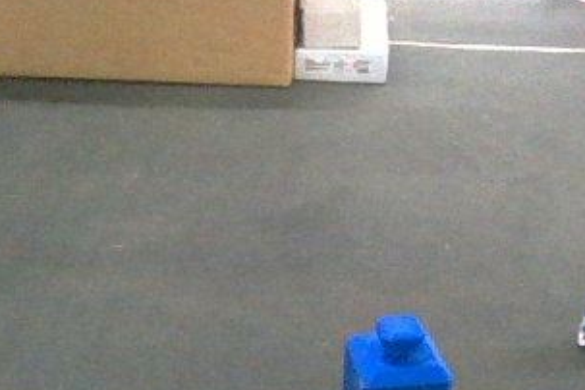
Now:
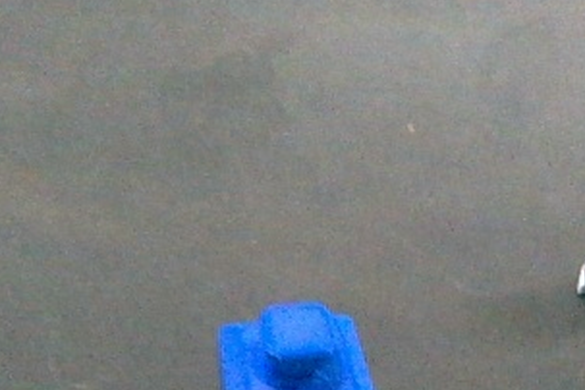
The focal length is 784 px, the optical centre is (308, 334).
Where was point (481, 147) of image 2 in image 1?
[501, 258]
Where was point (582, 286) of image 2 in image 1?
[581, 340]
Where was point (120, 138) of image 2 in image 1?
[235, 257]
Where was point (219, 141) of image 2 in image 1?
[307, 258]
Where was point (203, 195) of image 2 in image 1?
[302, 292]
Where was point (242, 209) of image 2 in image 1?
[331, 300]
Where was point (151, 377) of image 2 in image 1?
out of view
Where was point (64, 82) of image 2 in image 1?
[187, 223]
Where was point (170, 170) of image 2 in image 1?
[275, 277]
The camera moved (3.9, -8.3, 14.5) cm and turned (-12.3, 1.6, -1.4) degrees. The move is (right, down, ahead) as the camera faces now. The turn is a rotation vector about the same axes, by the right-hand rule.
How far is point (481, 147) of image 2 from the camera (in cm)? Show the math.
Match in image 1: (501, 258)
Lens distortion: small
Corrected for the turn = (501, 258) rotated by (12.3, -1.6, 1.4) degrees = (490, 88)
Parallax in y = 88 - 147 = -59 px
Pixels from centre = 88 - 334 = -246 px
Depth = (focal length * move down - pixels from centre * move ahead) / parallax = (784 * (-8.3) - (-246) * 14.5) / (-59) = (-6507.2 - (-3567)) / (-59) = -2940.2 / (-59) = 49.8 cm
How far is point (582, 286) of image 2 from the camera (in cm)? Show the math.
Match in image 1: (581, 340)
Lens distortion: small
Corrected for the turn = (581, 340) rotated by (12.3, -1.6, 1.4) degrees = (564, 177)
Parallax in y = 177 - 286 = -109 px
Pixels from centre = 177 - 334 = -157 px
Depth = (focal length * move down - pixels from centre * move ahead) / parallax = (784 * (-8.3) - (-157) * 14.5) / (-109) = (-6507.2 - (-2276.5)) / (-109) = -4230.7 / (-109) = 38.8 cm
